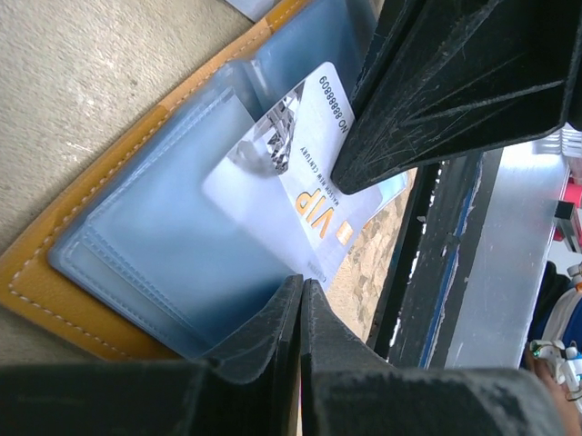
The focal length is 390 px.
The z-distance from the camera to the spot at pixel (82, 133) is 96 millimetres.
The z-distance from the camera to the spot at pixel (439, 147) is 139 millimetres.
The z-distance from the camera to the spot at pixel (516, 252) is 461 millimetres.
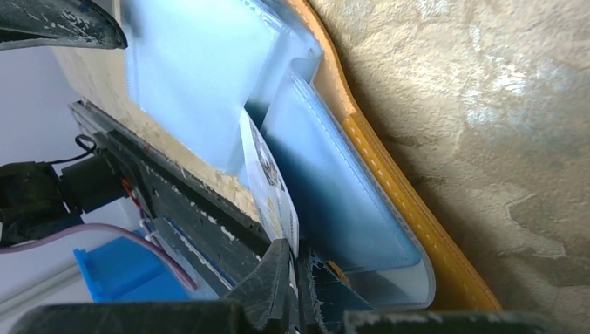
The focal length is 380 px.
The z-distance from the camera to the spot at pixel (147, 181) is 399 millimetres.
The z-distance from the camera to the spot at pixel (184, 40) is 126 millimetres.
The z-distance from the camera to the spot at pixel (276, 258) is 113 millimetres.
